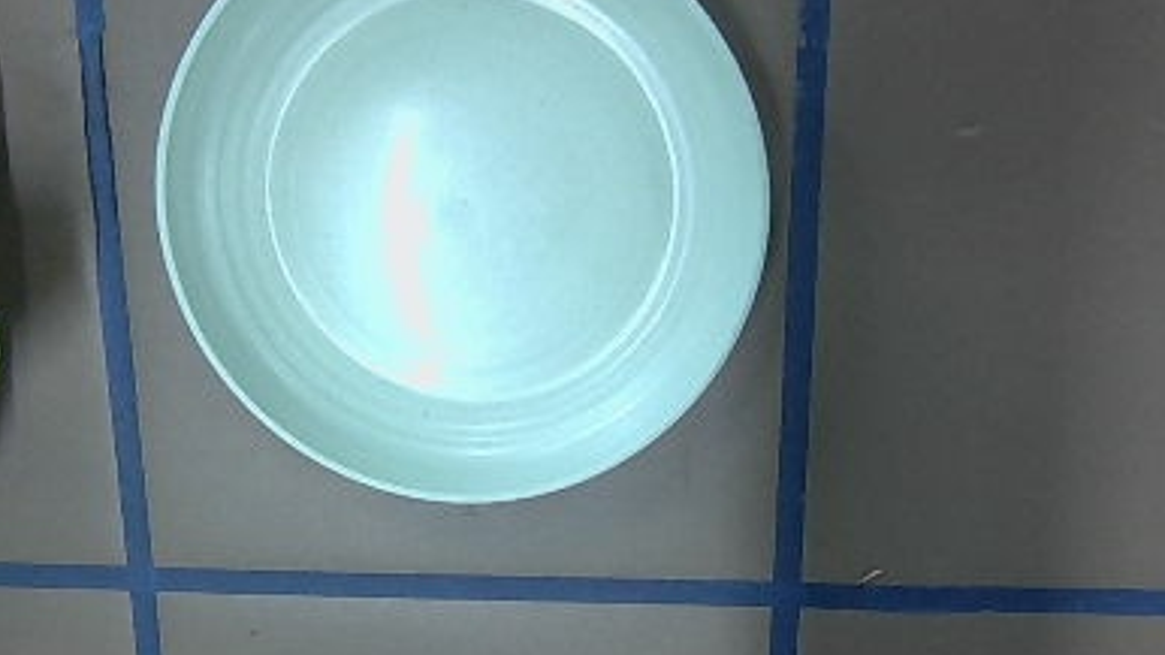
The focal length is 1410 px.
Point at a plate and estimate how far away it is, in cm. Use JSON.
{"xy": [466, 182], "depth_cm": 46.9}
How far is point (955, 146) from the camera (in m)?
0.457
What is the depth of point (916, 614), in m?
0.505
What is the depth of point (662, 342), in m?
0.472
